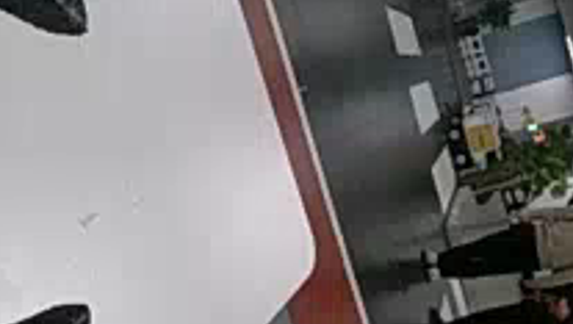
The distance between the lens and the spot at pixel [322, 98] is 3.6 m.
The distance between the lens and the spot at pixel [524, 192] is 8.3 m.
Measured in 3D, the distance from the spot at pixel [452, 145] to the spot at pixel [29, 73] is 8.7 m.
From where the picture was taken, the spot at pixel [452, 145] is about 8.7 m away.
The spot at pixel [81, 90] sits 0.4 m from the camera.
